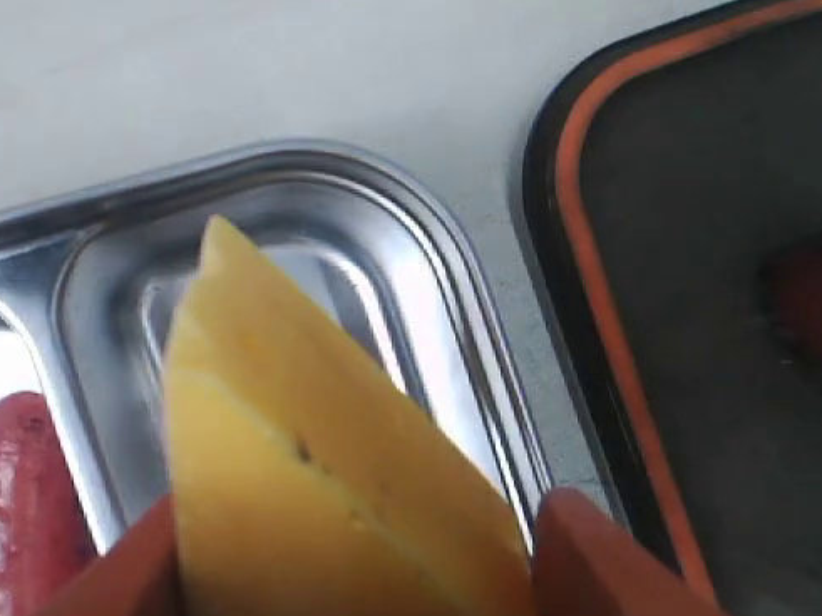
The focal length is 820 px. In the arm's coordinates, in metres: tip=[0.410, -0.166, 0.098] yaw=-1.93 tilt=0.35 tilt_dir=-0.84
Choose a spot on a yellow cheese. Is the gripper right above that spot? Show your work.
Yellow cheese: at (355, 564)
Going straight down, the gripper lands at: (373, 555)
Error right in the image ≈ -0.007 m
Error up in the image ≈ 0.006 m
Image right, in the arm's axes = (cos(yaw), sin(yaw)) = (cos(-1.93), sin(-1.93)) = (-0.352, -0.936)
Image up, in the arm's axes = (-sin(yaw), cos(yaw)) = (0.936, -0.352)
Move = error right × image right + error up × image up = -0.007 × (-0.352, -0.936) + 0.006 × (0.936, -0.352) = (0.008, 0.004) m
Goal = tip + move = (0.410, -0.166) + (0.008, 0.004) = (0.418, -0.162) m
Distance to move = √(0.008² + 0.004²) = 0.009 m
Lined up (within 0.02 m)? 0.009 < 0.02, so yes
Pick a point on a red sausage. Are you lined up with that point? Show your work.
Red sausage: at (24, 541)
Going straight down, the gripper lands at: (373, 555)
Error right in the image ≈ -0.065 m
Error up in the image ≈ -0.019 m
Image right, in the arm's axes = (cos(yaw), sin(yaw)) = (cos(-1.93), sin(-1.93)) = (-0.352, -0.936)
Image up, in the arm's axes = (-sin(yaw), cos(yaw)) = (0.936, -0.352)
Move = error right × image right + error up × image up = -0.065 × (-0.352, -0.936) + (-0.019) × (0.936, -0.352) = (0.005, 0.068) m
Goal = tip + move = (0.410, -0.166) + (0.005, 0.068) = (0.415, -0.098) m
Distance to move = √(0.005² + 0.068²) = 0.068 m
Lined up (within 0.02 m)? 0.068 ≥ 0.02, so no
